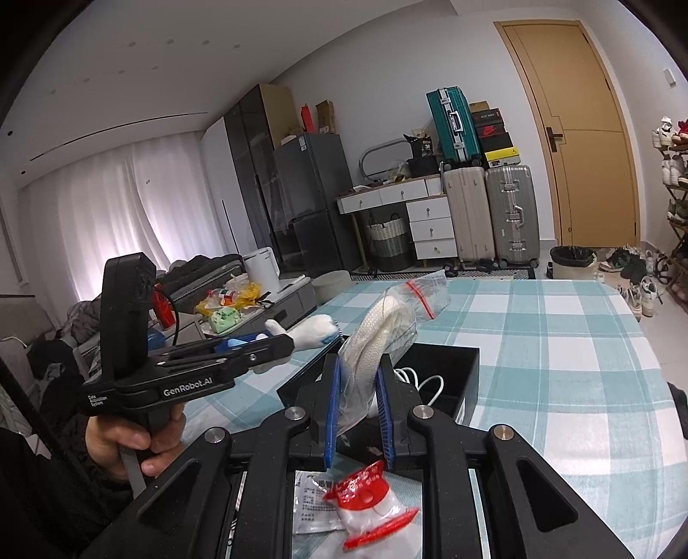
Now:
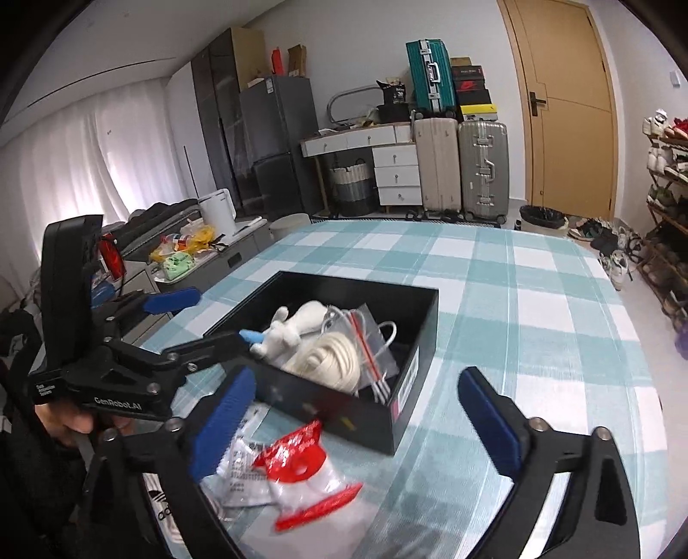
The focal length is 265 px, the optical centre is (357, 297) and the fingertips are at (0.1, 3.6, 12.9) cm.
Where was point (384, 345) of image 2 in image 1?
[434, 396]
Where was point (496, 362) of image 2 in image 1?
[529, 404]
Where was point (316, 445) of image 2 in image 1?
[381, 479]
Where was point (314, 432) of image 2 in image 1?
[378, 469]
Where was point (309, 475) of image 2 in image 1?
[375, 503]
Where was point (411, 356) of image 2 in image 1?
[459, 406]
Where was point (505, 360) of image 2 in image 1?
[537, 401]
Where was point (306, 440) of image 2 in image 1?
[372, 476]
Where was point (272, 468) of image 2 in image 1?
[343, 499]
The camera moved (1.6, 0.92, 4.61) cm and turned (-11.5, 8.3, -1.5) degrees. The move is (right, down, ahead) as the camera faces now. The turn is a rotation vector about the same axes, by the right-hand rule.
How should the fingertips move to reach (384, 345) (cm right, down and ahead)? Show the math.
Match in image 1: (434, 396)
Lens distortion: small
With the camera's turn undone = (434, 396) rotated by (11.5, -8.3, 1.5) degrees = (389, 338)
Parallax in y = 338 − 345 = -7 px, too small to triangulate
Depth ≈ 18.4 cm
Right of the camera = (x − centre x) × depth / focal length = (384 − 357) × 18.4 / 265 = 1.9 cm
Down from the camera = (y − centre y) × depth / focal length = (345 − 297) × 18.4 / 265 = 3.3 cm
Offset = (right, down, depth) − fingertips = (1.9, 3.3, 18.4) − (0.1, 3.6, 12.9) = (1.8, -0.3, 5.5) cm
Between the fingers? no
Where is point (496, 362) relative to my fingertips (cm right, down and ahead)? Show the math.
Match in image 1: (529, 404)
Lens distortion: too large to triangulate
Depth ≈ 22.5 cm
Right of the camera ≈ 13.4 cm
Down from the camera ≈ 6.2 cm
Offset = (right, down, depth) − fingertips = (13.4, 6.2, 22.5) − (0.1, 3.6, 12.9) = (13.3, 2.6, 9.6) cm
Between the fingers? no
